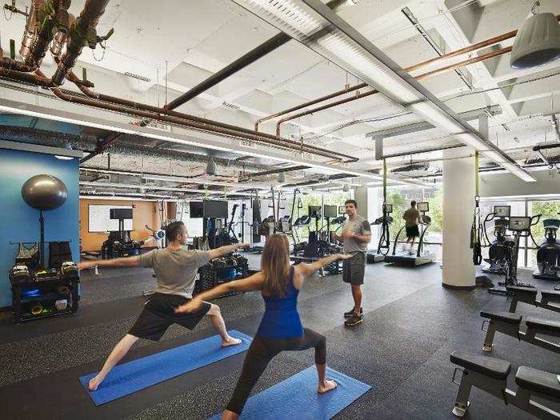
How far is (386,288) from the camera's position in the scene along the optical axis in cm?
655

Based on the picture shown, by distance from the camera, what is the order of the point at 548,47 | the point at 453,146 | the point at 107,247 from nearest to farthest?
the point at 548,47 → the point at 453,146 → the point at 107,247

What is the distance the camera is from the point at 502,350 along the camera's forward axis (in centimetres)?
346

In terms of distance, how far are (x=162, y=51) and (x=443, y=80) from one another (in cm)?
356

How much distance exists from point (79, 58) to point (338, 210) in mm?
8037

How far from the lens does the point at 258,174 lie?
865cm

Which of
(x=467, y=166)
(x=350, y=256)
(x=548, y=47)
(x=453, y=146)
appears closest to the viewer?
(x=548, y=47)

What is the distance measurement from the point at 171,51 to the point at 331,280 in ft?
19.8

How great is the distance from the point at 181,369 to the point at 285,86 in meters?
3.69

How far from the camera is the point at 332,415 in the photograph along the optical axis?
230 cm

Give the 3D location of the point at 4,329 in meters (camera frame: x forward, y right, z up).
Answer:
(4.29, -3.98, -1.72)

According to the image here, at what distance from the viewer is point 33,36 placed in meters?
2.22

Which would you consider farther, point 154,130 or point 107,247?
point 107,247

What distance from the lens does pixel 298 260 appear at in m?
9.22

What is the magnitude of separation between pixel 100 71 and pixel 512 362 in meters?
5.96

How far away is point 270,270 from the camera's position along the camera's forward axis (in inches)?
82.1

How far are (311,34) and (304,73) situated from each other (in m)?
1.96

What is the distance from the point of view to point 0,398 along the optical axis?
261 cm

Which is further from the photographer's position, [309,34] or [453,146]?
[453,146]

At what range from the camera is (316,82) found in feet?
13.1

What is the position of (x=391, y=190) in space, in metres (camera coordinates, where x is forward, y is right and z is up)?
(12.67, 4.76, 0.82)

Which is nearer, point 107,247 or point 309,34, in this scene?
point 309,34

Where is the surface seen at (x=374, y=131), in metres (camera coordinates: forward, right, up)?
(5.91, 1.87, 1.56)
